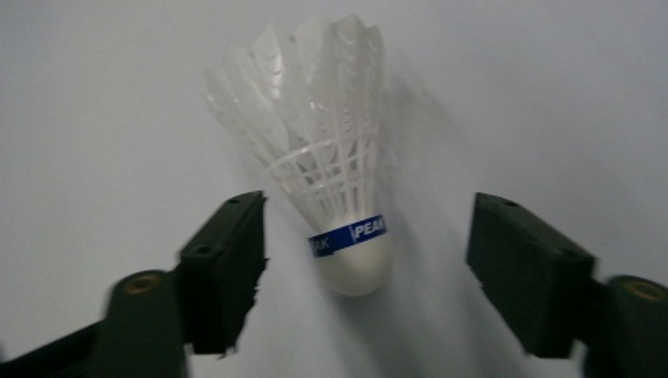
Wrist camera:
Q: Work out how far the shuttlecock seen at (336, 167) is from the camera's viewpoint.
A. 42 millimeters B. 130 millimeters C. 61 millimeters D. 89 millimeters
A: D
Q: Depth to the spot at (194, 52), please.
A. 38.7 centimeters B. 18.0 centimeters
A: B
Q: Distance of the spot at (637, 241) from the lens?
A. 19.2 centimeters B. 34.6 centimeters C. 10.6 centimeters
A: C
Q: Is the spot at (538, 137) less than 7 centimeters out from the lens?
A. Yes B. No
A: B
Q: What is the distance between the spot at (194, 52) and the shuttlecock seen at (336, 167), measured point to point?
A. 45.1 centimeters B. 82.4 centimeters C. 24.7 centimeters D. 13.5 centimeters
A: D
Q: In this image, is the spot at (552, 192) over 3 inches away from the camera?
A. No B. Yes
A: B
